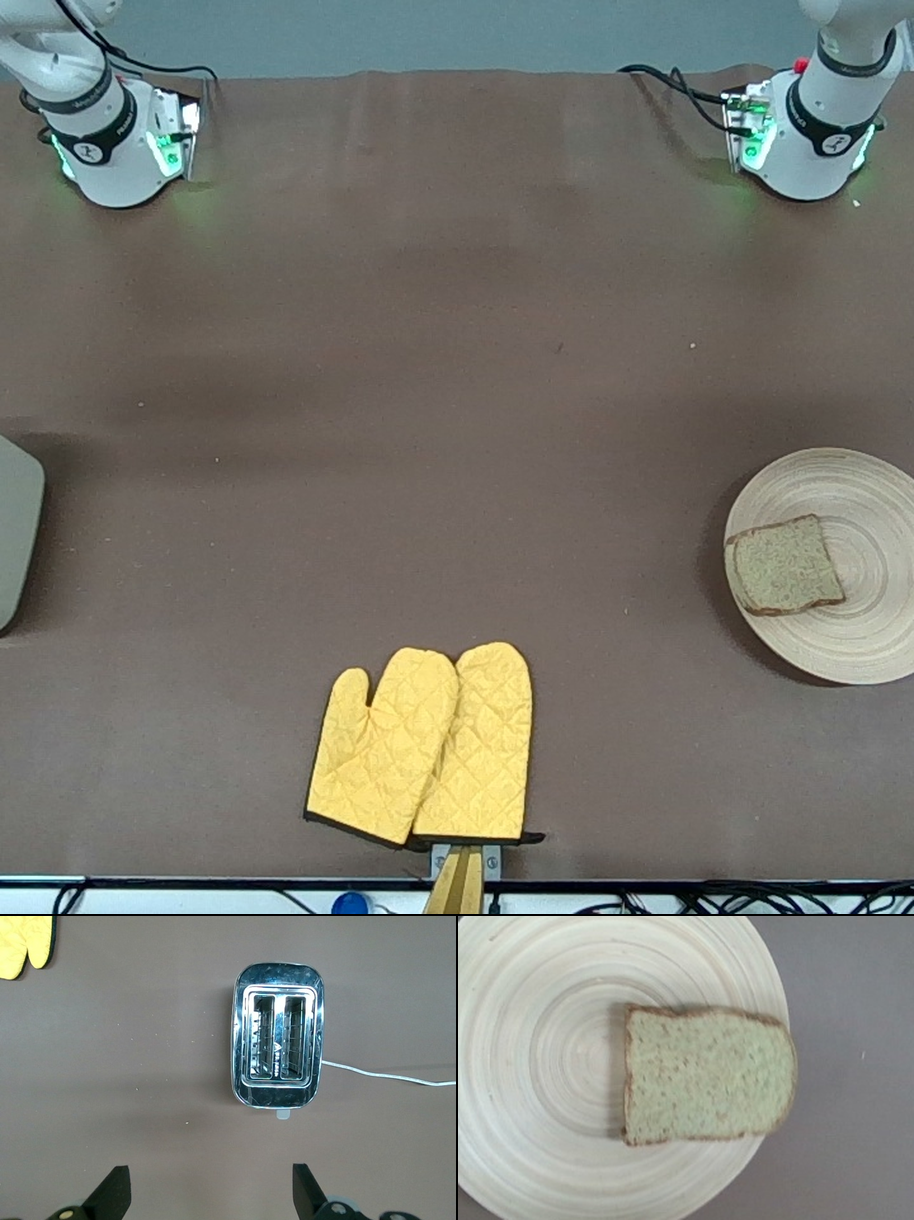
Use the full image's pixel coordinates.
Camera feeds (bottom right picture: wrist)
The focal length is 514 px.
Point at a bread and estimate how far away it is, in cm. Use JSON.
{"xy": [708, 1075], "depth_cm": 42.5}
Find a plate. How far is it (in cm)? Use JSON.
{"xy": [514, 1069], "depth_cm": 39.9}
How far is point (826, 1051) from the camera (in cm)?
50.9
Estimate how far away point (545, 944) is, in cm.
37.1
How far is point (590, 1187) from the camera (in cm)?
44.7
